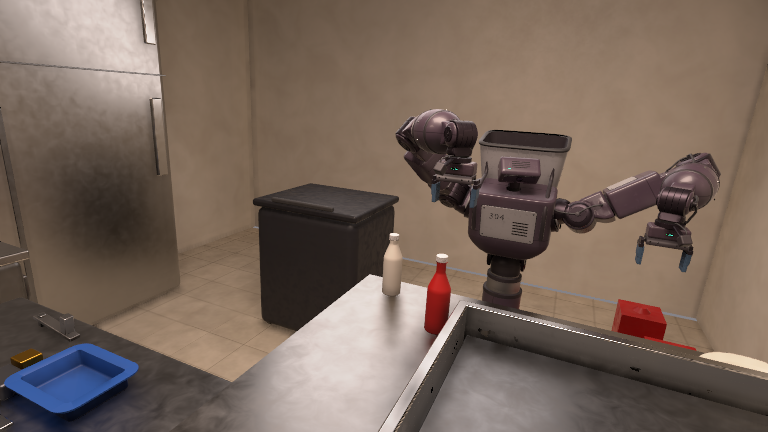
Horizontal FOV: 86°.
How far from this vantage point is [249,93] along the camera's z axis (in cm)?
463.9

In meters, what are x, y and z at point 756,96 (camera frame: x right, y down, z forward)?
(2.590, -0.831, 2.878)

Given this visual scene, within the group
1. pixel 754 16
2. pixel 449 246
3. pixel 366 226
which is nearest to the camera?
pixel 366 226

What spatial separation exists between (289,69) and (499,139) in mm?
3209

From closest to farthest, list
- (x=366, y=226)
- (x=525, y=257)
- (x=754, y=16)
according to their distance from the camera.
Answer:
(x=525, y=257)
(x=366, y=226)
(x=754, y=16)

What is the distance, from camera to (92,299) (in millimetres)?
2740

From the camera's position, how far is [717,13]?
2.865m

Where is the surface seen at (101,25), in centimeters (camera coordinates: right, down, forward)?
(-172.6, -116.4, 252.9)

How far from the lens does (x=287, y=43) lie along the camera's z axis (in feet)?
14.163

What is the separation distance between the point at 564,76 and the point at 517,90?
371 mm

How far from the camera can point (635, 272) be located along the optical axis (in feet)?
11.293

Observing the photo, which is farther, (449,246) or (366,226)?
(449,246)

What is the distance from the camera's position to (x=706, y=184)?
1102 millimetres

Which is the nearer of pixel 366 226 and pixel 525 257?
pixel 525 257

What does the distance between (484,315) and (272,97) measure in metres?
4.036

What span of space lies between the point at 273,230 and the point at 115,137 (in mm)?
1209

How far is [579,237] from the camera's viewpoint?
3.561m

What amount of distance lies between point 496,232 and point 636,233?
241.2 cm

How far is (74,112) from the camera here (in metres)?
2.468

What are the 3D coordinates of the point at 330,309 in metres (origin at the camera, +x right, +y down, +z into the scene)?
(-0.174, 0.304, 1.346)

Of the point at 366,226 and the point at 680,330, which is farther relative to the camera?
the point at 680,330

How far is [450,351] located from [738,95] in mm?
3220

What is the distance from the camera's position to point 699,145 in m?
3.072
